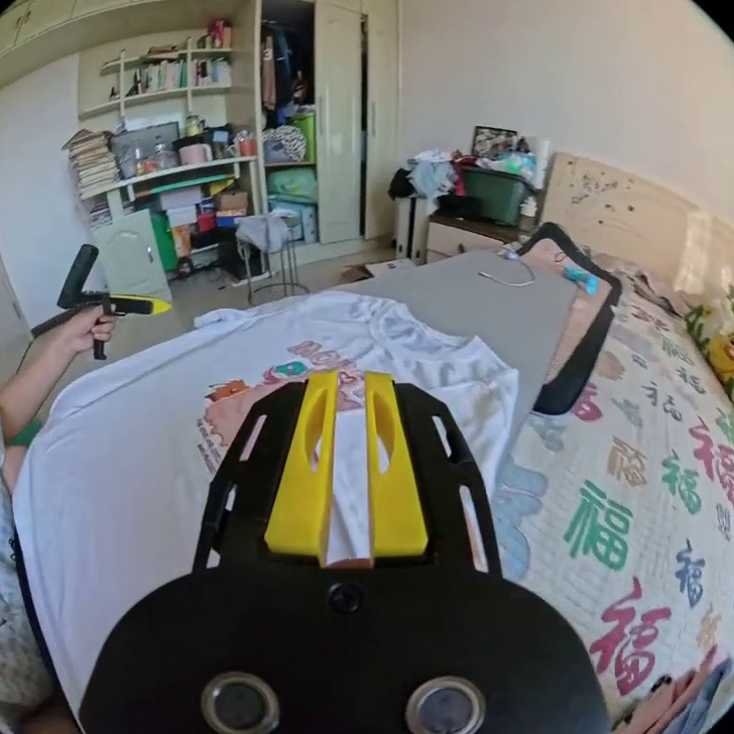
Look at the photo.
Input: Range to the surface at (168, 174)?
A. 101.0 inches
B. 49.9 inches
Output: B
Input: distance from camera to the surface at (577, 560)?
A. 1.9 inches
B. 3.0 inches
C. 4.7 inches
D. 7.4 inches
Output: D
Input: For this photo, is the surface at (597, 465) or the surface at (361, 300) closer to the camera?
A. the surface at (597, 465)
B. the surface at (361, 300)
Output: A
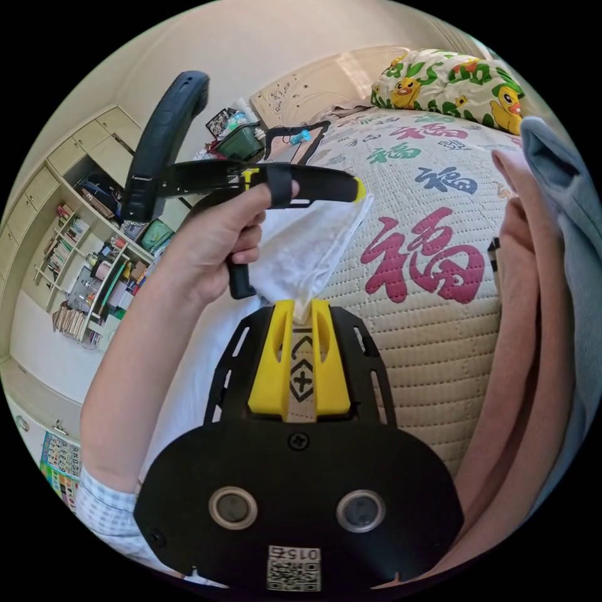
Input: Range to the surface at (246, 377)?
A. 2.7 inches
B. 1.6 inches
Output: A
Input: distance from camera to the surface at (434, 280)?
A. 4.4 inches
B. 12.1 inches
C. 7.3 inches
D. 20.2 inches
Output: A
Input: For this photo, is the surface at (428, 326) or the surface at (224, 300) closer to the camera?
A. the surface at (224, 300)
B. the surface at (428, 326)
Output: B
